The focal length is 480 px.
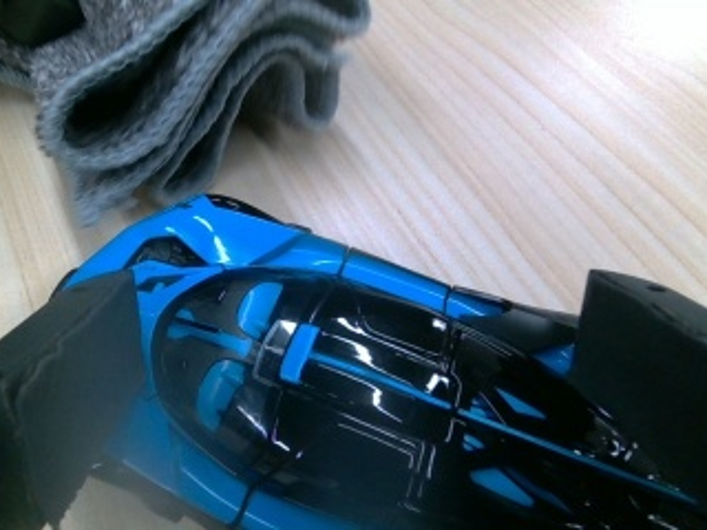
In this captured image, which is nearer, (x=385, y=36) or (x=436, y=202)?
(x=436, y=202)

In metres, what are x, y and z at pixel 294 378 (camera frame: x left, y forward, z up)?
(0.009, 0.076, -0.018)

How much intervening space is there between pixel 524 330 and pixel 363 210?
0.224 ft

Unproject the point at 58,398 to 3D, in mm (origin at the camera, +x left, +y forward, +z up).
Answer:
(37, 58, -17)

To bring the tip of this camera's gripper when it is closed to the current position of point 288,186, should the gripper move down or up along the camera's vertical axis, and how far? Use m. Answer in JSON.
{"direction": "up", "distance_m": 0.031}

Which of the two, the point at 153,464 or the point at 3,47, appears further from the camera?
the point at 3,47

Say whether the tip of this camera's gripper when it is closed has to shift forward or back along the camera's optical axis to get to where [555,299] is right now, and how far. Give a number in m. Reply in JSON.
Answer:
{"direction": "forward", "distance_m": 0.023}

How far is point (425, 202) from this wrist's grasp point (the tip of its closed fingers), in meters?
0.049

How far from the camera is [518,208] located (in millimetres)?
150

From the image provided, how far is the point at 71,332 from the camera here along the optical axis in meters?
0.061

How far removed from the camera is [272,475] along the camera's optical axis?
2.90 inches

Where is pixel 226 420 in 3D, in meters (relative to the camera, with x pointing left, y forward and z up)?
(0.021, 0.077, -0.025)

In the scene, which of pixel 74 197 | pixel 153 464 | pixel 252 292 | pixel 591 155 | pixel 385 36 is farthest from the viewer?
pixel 385 36

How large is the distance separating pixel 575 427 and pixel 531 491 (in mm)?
13

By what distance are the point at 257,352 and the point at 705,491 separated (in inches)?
2.60

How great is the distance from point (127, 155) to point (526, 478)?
0.108 metres

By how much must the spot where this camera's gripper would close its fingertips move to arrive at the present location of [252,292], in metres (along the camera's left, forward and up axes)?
(0.020, -0.013, 0.001)

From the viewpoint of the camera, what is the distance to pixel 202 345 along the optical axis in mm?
86

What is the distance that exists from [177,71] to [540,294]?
0.111m

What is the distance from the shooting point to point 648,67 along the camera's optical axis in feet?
0.608

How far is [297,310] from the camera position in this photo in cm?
9.0

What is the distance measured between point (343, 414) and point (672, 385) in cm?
4.7

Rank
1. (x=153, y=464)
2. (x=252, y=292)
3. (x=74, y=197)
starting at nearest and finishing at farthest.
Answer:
(x=153, y=464), (x=252, y=292), (x=74, y=197)

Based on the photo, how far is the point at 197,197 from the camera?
0.113 m

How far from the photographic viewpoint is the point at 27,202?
137 millimetres

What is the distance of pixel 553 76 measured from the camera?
0.179 meters

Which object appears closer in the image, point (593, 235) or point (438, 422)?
point (438, 422)
